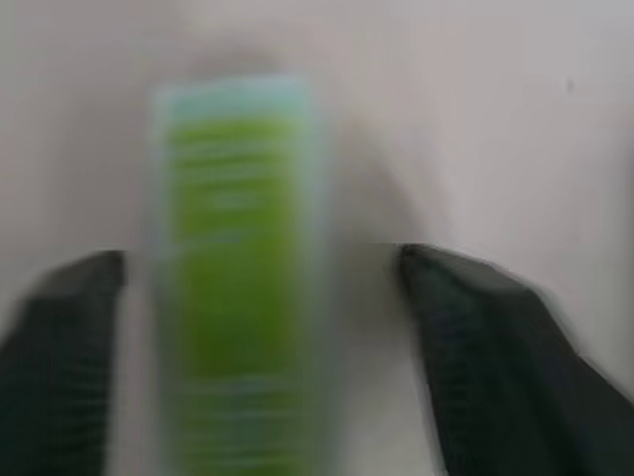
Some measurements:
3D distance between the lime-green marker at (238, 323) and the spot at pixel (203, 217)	1.4 cm
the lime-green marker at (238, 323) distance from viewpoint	8.9 cm
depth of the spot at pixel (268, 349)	8.9 cm
